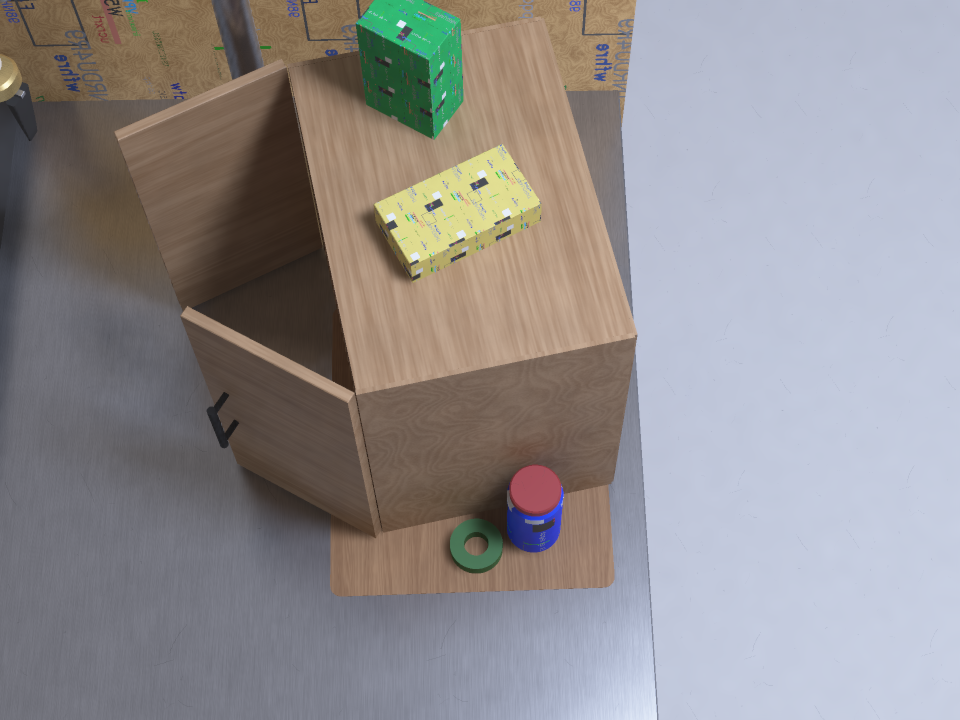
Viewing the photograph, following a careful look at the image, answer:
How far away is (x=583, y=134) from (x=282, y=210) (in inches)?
19.13

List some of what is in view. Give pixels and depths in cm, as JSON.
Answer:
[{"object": "box", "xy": [411, 63], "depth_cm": 177.3}, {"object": "jar", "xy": [534, 508], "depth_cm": 199.6}]

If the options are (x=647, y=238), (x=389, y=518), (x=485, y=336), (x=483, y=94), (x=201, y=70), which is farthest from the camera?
(x=647, y=238)

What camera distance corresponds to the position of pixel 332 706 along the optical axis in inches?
80.33

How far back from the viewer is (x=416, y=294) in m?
1.800

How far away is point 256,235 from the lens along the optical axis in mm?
2210

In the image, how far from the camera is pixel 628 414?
220.8cm

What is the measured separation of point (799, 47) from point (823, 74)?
8.5cm

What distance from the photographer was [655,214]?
133.26 inches

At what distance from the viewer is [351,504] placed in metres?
2.059

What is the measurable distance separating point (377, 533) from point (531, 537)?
207mm

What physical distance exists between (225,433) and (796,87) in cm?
193.0

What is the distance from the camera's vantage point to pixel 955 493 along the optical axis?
311.0 centimetres

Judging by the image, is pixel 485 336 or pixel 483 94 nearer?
pixel 485 336

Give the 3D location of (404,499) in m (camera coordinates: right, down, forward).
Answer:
(-0.095, 0.175, 2.049)

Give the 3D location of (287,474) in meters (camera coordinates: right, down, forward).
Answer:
(-0.247, 0.147, 2.097)

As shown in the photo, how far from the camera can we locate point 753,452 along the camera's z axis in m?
3.151

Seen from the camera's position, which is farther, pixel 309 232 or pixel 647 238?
pixel 647 238
